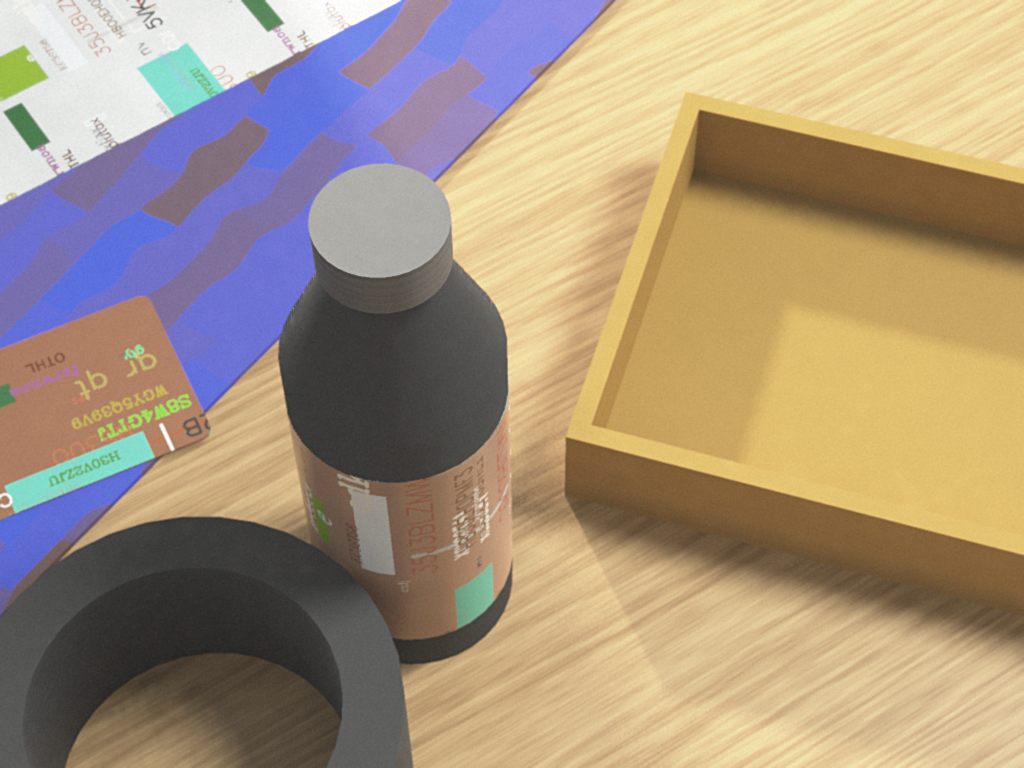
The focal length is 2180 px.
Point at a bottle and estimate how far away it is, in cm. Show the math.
Position in the image: (402, 412)
Endpoints: (288, 417), (508, 410)
Span in pixels = sqrt((508 - 288)^2 + (417 - 410)^2) = 220 px
Physical span: about 5.1 cm
Distance = focal length * physical span / span in pixels = 2180 * 5.1 / 220 = 50.5 cm
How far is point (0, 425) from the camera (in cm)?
61.6
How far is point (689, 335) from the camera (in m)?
0.63
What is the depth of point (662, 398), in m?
0.62
